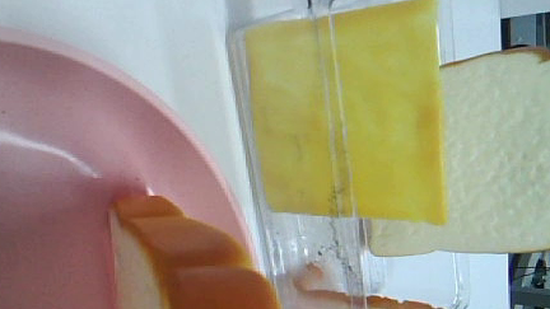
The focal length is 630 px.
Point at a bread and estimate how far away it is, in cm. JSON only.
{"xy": [537, 120], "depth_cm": 30.4}
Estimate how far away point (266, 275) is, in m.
0.297
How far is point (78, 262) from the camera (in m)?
0.199
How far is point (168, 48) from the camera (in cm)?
23.9
